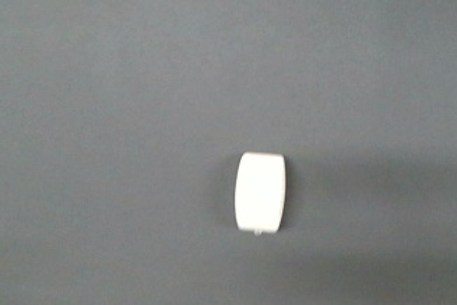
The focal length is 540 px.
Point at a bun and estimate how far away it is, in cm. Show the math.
Location: (262, 193)
Edges: (258, 234), (261, 153)
Apparent span = sqrt((261 - 258)**2 + (234 - 153)**2) = 81 px
Actual span ~ 6.4 cm
Depth = focal length * actual span / apparent span = 540 * 6.4 / 81 = 42.7 cm
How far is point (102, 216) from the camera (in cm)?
46.5
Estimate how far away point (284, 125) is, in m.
0.435
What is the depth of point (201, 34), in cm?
42.1
